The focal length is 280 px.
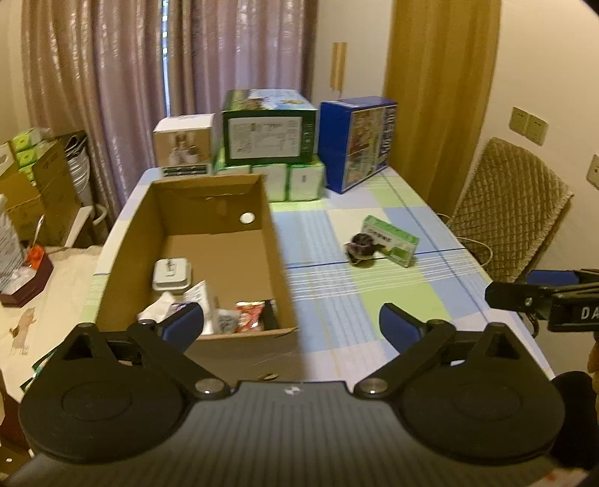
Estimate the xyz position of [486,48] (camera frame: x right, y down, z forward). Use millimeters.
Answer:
(742, -722, 681)

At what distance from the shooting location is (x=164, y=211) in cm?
51.1

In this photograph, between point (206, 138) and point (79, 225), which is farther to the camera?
point (79, 225)

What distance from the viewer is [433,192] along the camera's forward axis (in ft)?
3.506

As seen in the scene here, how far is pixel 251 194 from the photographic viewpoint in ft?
1.714

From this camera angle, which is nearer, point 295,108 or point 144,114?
point 295,108

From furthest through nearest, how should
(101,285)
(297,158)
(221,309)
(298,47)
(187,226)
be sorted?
(298,47) > (297,158) > (187,226) > (101,285) > (221,309)

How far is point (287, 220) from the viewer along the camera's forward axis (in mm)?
620

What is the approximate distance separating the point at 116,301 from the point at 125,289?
0.122 feet

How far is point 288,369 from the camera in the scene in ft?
0.977

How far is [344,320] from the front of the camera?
0.419 metres

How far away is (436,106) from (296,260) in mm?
778

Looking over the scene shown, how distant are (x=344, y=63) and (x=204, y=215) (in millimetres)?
917

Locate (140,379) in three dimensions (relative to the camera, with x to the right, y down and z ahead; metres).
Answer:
(-0.038, 0.036, 0.056)

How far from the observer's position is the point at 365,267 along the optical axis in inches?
20.37

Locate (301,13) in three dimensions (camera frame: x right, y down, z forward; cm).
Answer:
(5.3, -122.6, 116.5)

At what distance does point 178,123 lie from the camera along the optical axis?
57.7 centimetres

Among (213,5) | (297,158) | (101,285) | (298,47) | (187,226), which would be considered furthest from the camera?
(298,47)

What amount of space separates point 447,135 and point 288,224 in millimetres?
771

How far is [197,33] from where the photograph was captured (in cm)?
113.7

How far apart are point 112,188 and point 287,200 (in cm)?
143.3

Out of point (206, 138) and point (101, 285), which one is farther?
point (206, 138)

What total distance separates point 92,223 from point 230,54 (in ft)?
3.921
